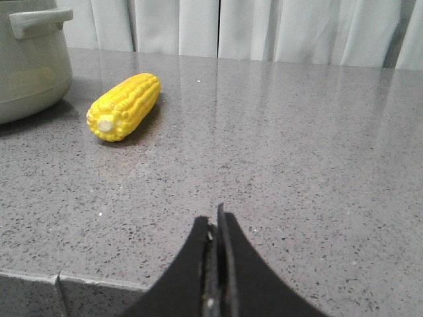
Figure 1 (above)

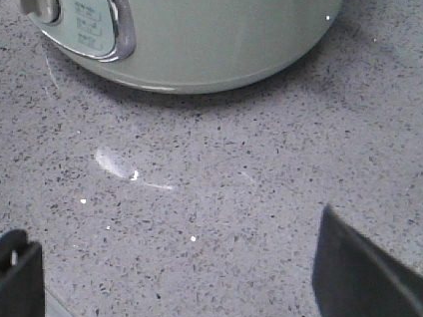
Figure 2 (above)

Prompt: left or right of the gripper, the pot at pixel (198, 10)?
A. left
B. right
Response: B. right

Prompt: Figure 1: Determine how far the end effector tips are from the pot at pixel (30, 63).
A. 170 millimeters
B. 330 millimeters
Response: B. 330 millimeters

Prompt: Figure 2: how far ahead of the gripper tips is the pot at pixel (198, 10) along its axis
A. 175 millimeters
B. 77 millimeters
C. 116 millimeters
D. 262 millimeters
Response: A. 175 millimeters

